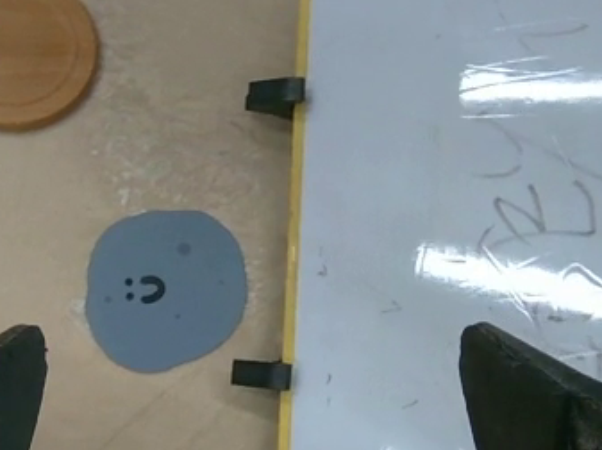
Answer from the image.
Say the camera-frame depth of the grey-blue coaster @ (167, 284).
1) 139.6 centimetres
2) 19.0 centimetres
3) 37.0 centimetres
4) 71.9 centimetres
3) 37.0 centimetres
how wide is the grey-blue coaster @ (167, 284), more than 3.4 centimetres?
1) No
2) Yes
2) Yes
